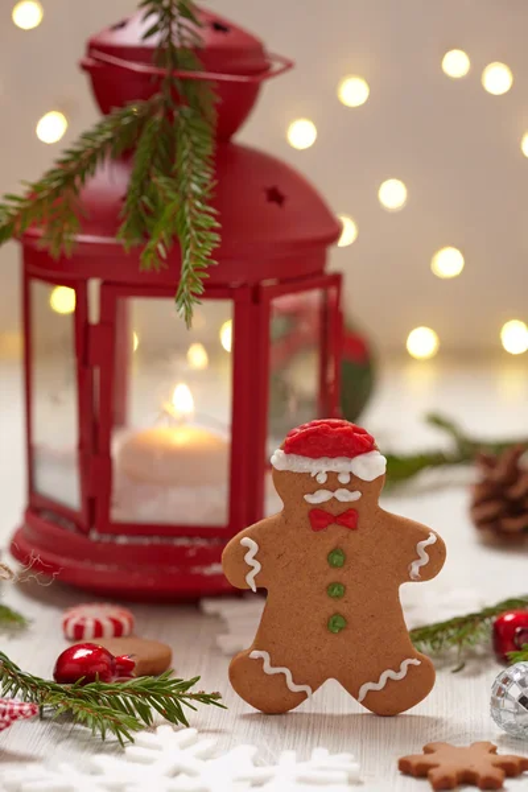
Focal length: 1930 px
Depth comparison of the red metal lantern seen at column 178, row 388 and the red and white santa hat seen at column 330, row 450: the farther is the red metal lantern.
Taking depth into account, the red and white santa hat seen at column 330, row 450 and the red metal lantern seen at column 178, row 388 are 14.7 centimetres apart.
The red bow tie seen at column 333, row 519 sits 62.4 centimetres from the camera.
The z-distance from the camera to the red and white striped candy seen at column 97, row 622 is 70.0 centimetres.
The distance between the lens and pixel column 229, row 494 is 73.1 centimetres.
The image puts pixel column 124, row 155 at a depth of 72.5 centimetres.
